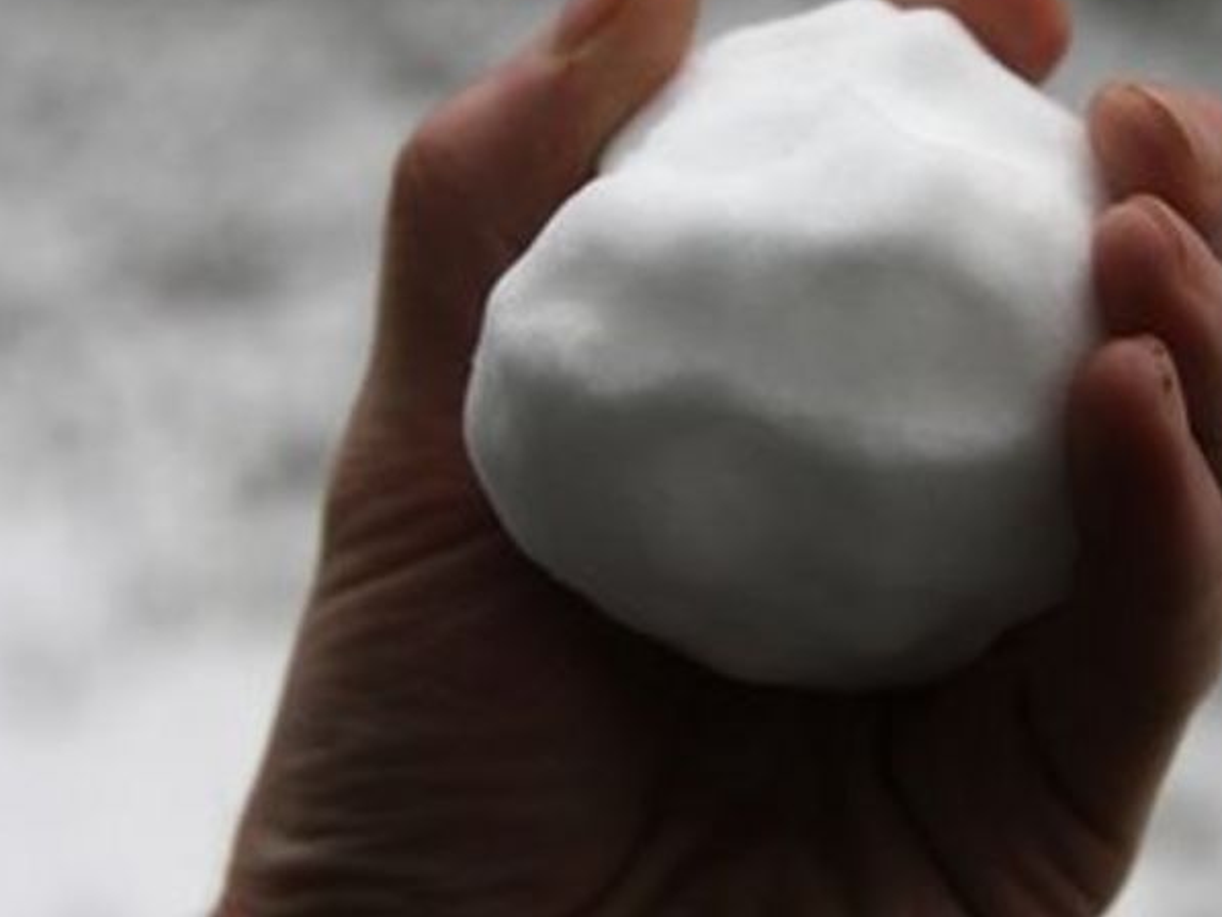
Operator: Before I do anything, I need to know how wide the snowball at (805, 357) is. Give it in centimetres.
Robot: 7.7 centimetres
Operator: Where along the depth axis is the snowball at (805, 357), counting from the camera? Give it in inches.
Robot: 17.8 inches
